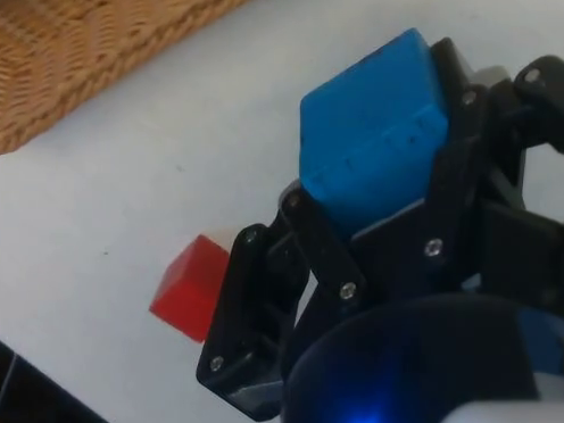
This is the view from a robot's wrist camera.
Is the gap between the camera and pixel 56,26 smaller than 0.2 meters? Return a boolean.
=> false
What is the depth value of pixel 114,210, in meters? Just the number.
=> 0.525
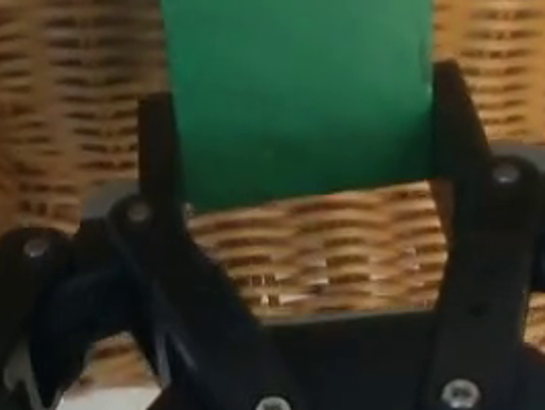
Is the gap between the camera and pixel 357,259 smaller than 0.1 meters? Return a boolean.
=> false
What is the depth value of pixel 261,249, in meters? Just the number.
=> 0.325
